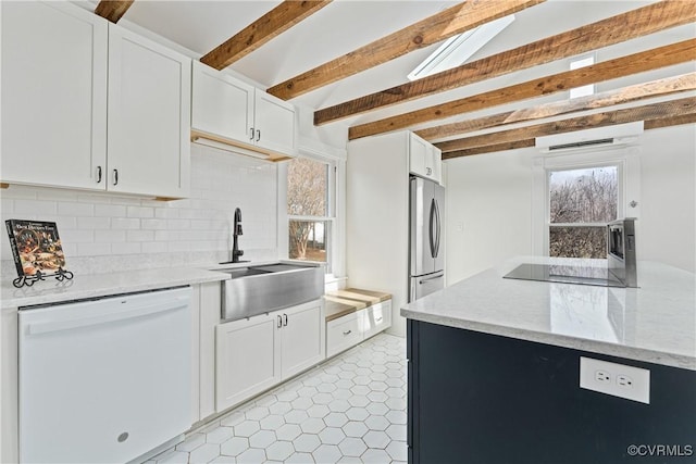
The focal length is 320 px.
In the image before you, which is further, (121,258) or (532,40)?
(532,40)

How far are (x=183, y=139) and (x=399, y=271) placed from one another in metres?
2.47

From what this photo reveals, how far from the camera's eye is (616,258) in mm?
1692

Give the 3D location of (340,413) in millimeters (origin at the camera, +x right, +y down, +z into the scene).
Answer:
(-47, 1198, 2139)

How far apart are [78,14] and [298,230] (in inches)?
90.5

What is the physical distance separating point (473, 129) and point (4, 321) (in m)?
3.97

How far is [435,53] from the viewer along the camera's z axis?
3.34 meters

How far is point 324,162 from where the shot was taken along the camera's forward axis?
3824 millimetres

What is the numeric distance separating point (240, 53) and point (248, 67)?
27.0 inches

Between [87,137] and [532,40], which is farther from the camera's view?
[532,40]

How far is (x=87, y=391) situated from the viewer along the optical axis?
1.40 m

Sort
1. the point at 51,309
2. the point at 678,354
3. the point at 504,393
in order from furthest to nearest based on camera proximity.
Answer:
the point at 51,309 → the point at 504,393 → the point at 678,354

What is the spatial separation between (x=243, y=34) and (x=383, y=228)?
2316mm

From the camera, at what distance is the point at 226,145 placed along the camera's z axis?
8.14 ft

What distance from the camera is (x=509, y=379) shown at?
39.8 inches

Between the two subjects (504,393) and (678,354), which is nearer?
(678,354)

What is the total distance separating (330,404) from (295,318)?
2.10ft

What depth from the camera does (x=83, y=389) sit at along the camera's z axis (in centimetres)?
139

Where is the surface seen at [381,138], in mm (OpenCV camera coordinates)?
(383, -1081, 3748)

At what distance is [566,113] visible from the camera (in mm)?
3201

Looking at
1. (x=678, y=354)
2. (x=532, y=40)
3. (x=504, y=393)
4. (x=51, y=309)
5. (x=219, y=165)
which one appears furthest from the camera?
(x=532, y=40)

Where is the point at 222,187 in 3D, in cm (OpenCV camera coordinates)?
(-102, -36, 263)

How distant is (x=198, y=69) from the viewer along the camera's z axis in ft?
6.93
